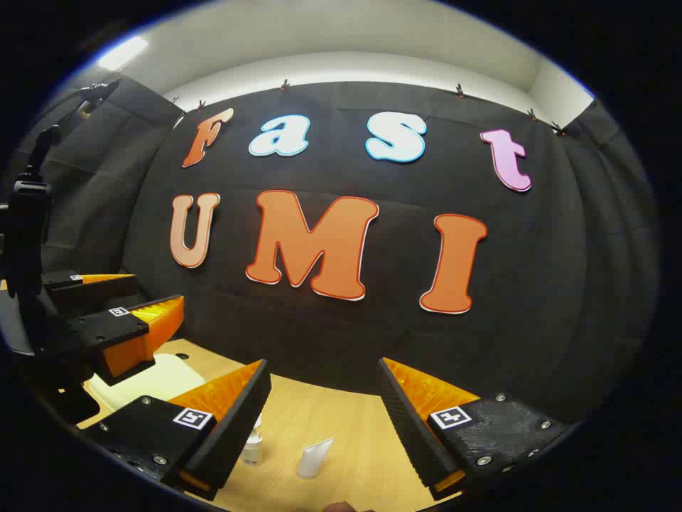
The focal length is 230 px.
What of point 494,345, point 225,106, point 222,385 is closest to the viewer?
point 222,385

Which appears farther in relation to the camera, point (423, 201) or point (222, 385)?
point (423, 201)

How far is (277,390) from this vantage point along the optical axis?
582mm

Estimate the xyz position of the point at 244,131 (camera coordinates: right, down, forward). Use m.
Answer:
(-0.363, -0.558, 0.716)

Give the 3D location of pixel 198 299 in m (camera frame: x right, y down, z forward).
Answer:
(-0.501, 0.171, 0.683)

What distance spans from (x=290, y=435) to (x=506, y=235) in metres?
0.846

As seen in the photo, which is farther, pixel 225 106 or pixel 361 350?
pixel 225 106

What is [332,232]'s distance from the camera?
23.89 inches

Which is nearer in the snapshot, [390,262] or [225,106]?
[390,262]

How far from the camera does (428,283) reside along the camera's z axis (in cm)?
57.3

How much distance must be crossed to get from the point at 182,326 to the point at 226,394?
0.871 m

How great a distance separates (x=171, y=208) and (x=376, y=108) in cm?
89.0

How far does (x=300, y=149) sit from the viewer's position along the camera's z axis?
66.3 centimetres

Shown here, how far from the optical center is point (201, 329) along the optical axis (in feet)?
2.262

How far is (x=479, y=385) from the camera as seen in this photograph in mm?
542

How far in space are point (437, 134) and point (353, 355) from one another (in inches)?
32.27

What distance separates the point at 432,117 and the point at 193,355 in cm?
127.2

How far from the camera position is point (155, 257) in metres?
0.719

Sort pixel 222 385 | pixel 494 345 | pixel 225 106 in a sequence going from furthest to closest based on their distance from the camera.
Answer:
pixel 225 106
pixel 494 345
pixel 222 385

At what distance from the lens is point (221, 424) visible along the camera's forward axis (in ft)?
0.188

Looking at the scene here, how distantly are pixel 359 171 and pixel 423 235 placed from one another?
0.890 feet

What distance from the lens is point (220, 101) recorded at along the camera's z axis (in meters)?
0.773

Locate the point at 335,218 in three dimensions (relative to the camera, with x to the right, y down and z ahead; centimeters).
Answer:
(-1.3, -11.4, 60.8)
